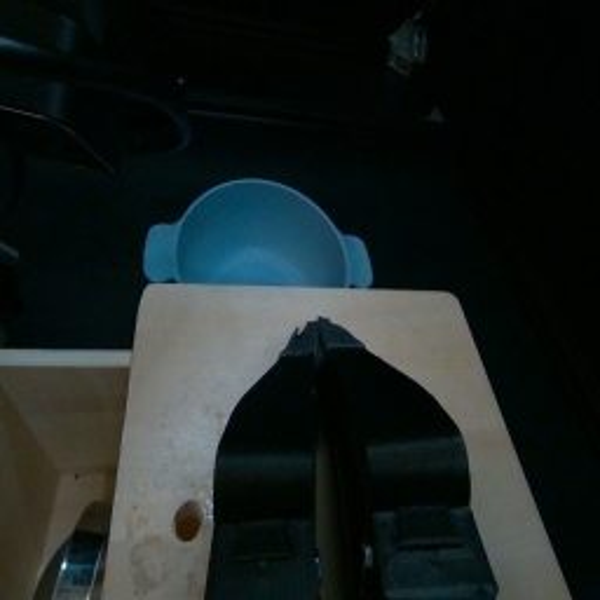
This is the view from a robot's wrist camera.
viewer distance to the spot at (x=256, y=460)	0.073 meters.
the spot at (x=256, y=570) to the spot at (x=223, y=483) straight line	0.013 meters.
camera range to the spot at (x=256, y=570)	0.067 meters.
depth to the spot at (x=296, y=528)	0.071 meters.
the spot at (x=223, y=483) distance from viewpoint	0.072 meters.
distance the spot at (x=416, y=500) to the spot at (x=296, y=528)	0.024 meters.
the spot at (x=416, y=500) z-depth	0.072 meters.
